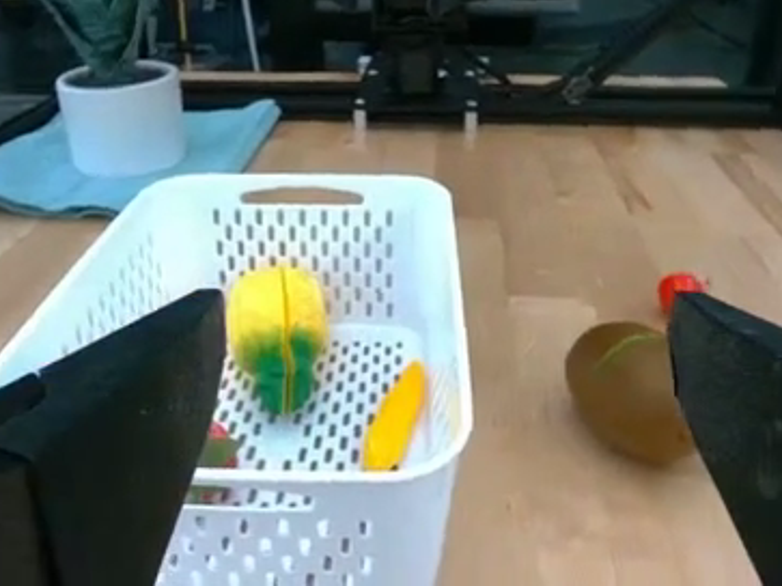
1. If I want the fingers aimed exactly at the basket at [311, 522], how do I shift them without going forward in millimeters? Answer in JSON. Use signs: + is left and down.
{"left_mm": 30, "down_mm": 81}
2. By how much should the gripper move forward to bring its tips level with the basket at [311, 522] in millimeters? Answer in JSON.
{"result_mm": 42}
